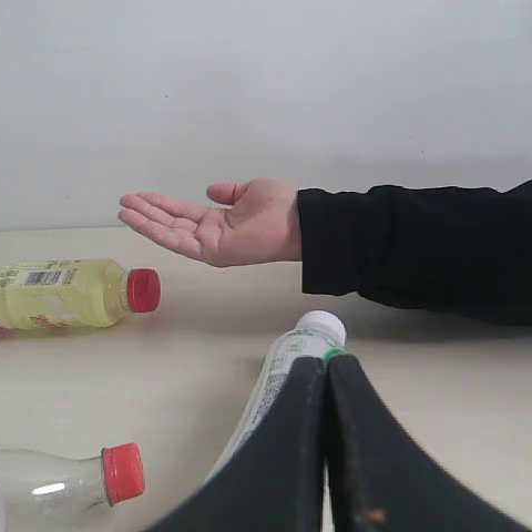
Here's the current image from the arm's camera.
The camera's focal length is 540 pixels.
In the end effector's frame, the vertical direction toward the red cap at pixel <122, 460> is down.
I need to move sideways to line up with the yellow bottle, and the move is 9.0 inches to the left.
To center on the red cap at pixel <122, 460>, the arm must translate left.
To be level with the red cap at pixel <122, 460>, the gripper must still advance 5.5 inches.
